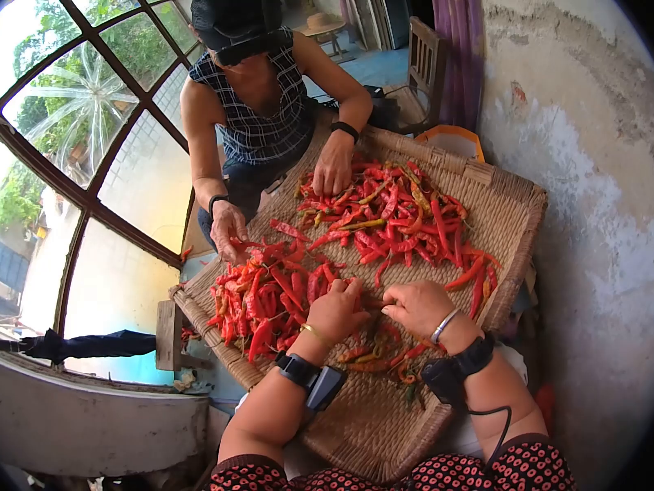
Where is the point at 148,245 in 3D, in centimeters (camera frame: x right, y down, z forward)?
(-81.7, 0.6, 94.8)

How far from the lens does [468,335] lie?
25.5cm

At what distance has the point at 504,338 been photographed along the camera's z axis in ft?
1.830

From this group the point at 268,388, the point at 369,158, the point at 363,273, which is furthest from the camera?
the point at 369,158

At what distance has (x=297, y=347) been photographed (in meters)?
0.344

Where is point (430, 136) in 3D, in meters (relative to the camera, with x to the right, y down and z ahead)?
(0.337, -0.346, 0.707)

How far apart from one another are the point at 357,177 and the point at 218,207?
0.303 metres

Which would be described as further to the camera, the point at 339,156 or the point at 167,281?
the point at 167,281

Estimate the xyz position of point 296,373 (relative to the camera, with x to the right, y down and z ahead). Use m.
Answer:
(-0.041, 0.179, 0.318)

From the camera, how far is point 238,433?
10.13 inches

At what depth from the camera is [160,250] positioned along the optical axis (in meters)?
1.017

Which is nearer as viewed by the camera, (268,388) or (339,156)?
(268,388)

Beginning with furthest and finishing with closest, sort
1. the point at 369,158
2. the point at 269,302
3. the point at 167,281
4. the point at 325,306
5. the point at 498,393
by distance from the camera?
the point at 167,281 > the point at 369,158 > the point at 269,302 > the point at 325,306 > the point at 498,393

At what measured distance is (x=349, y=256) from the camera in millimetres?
509

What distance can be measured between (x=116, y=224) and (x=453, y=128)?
1331 mm

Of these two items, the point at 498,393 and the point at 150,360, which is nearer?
the point at 498,393

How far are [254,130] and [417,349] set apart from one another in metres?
0.647

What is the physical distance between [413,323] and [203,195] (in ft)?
1.702

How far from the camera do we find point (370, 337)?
43.3 centimetres

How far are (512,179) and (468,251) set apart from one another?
16.7 cm

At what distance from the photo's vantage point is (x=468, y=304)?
41.9 centimetres

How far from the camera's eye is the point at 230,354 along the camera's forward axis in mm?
418

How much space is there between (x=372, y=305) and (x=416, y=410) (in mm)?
217
